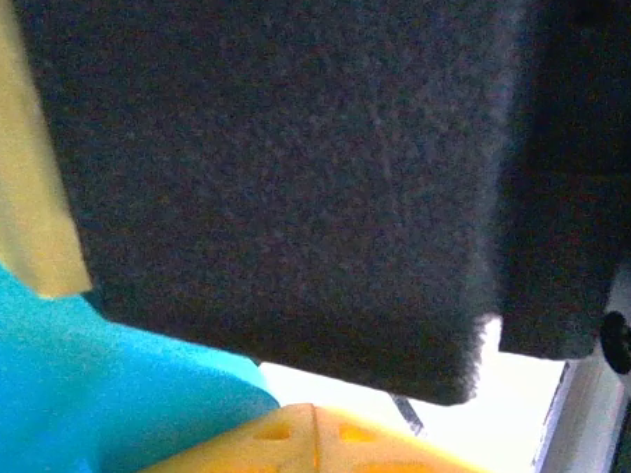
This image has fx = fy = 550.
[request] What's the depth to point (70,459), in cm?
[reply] 7.2 centimeters
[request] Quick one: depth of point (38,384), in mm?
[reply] 70 millimeters
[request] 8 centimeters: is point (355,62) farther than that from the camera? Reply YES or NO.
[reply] NO
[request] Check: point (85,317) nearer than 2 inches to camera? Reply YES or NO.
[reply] NO
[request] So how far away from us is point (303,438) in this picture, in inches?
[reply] 3.1 inches
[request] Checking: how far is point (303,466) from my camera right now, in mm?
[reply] 70 millimeters
